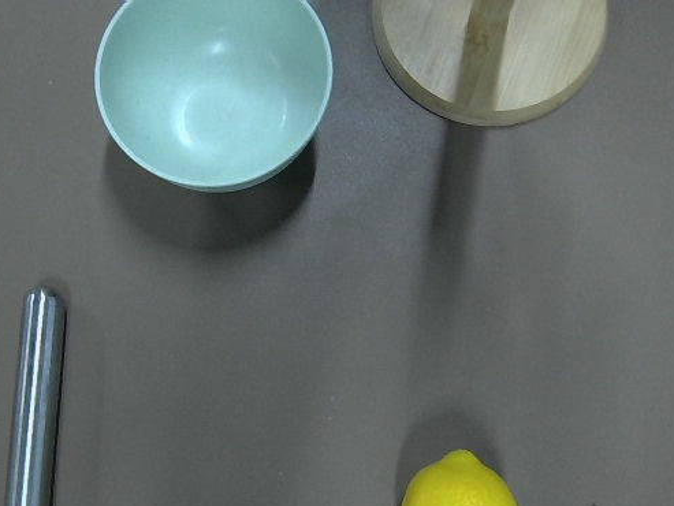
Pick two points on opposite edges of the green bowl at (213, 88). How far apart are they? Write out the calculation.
Actual size: about 13.0 cm
Opposite edges: (96, 95), (328, 95)
Size in pixels = 328 - 96 = 232 px
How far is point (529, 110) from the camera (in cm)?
39.6
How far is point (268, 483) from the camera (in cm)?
37.9
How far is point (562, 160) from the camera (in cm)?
39.9
